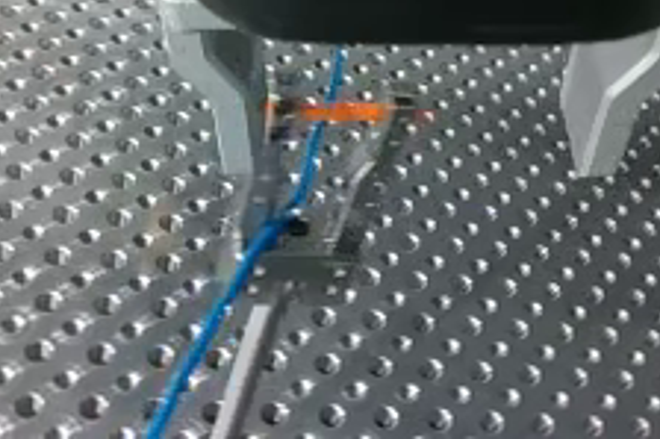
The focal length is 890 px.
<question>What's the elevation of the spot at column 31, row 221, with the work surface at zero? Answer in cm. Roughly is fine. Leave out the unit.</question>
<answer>0</answer>
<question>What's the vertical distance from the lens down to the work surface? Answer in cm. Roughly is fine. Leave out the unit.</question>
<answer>28</answer>
